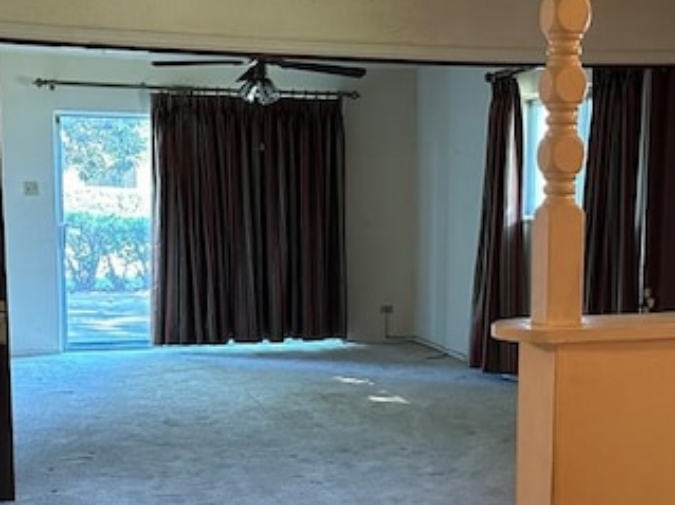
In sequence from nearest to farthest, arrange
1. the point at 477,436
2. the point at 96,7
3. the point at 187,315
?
the point at 96,7 < the point at 477,436 < the point at 187,315

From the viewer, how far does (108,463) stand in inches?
208

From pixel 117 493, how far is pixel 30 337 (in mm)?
4243

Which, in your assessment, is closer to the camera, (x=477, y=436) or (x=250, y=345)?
(x=477, y=436)

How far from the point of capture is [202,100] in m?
8.95

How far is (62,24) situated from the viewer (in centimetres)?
461

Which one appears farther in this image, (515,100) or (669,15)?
(515,100)

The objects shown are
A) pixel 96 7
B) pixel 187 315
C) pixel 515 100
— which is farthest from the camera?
pixel 187 315

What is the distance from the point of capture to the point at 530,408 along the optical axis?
5.02 ft

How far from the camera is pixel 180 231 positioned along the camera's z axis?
8859 mm

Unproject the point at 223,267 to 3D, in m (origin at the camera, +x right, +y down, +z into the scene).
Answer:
(-0.93, 0.13, 8.97)

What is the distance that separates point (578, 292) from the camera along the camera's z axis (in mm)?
1475

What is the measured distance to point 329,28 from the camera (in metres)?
4.94

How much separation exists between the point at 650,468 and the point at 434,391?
221 inches

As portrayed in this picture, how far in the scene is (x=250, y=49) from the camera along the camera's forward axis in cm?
484

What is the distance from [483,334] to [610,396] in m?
6.29

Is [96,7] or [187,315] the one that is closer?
[96,7]

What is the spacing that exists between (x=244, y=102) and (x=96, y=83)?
117 centimetres

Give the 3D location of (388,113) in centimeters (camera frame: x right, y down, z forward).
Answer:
(45, -121, 951)

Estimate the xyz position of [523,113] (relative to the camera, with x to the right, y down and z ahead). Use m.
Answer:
(1.29, -0.97, 7.53)

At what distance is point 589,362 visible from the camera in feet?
4.79

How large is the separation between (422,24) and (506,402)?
2.66 metres

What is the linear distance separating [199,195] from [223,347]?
4.14 feet
